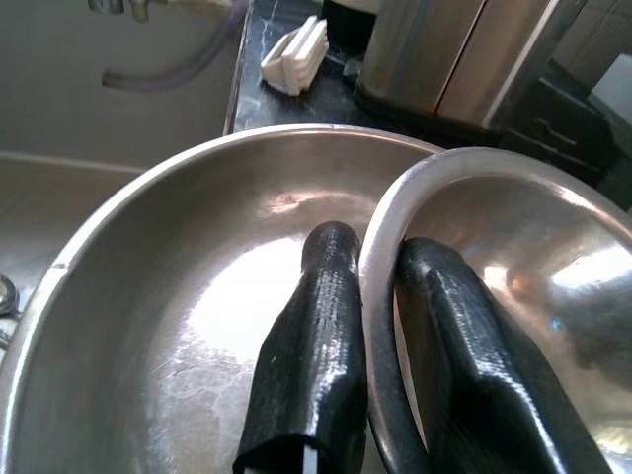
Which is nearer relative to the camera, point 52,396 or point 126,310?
point 52,396

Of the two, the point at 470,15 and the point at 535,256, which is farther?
the point at 470,15

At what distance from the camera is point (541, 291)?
13.9 cm

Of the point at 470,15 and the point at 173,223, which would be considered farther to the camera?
the point at 470,15

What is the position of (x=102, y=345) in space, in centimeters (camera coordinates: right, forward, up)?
(-5.9, 10.8, -3.2)

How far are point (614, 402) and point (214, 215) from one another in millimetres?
142

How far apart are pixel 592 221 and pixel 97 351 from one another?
0.153 metres

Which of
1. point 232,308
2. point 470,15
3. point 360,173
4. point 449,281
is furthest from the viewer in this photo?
point 470,15

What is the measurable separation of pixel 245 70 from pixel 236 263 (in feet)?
0.594

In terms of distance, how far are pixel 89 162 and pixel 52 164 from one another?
4.3 centimetres

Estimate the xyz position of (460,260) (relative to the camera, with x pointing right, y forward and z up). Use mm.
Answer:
(29, 81, -7)

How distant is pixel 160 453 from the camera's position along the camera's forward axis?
0.332ft

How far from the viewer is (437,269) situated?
77mm

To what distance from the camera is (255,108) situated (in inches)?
9.61

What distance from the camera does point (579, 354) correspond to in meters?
0.131

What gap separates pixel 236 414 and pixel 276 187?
0.086 metres

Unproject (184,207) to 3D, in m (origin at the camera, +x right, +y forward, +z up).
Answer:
(-0.046, 0.137, 0.007)

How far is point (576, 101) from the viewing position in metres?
0.373

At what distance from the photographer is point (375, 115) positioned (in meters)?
0.266

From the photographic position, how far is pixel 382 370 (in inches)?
2.69

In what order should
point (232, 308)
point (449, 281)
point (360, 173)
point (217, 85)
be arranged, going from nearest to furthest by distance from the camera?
point (449, 281)
point (232, 308)
point (360, 173)
point (217, 85)

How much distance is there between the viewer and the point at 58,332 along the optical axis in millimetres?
98
